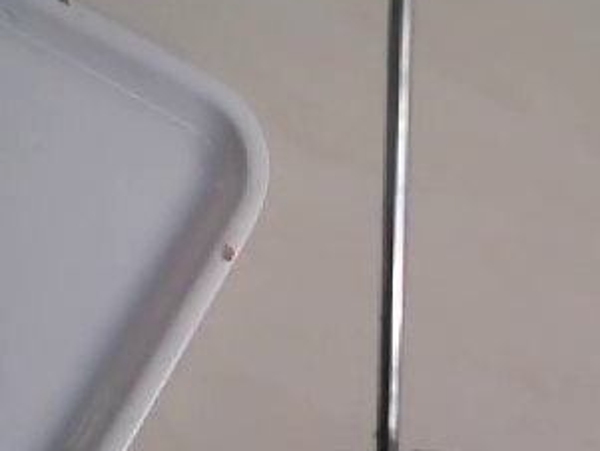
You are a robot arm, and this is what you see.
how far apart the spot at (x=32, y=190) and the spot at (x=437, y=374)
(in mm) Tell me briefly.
Roughly 120 millimetres in a straight line.
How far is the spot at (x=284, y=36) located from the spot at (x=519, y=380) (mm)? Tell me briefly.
Somewhere around 120 millimetres.
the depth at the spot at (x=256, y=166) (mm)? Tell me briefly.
Somewhere near 271 millimetres.
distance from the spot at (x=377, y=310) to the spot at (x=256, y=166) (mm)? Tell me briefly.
It comes to 52 millimetres.
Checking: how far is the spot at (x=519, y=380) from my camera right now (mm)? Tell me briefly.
Its depth is about 271 millimetres.
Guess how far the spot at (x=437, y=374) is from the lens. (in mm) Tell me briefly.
Somewhere near 270 millimetres.
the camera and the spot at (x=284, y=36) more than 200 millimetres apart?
yep
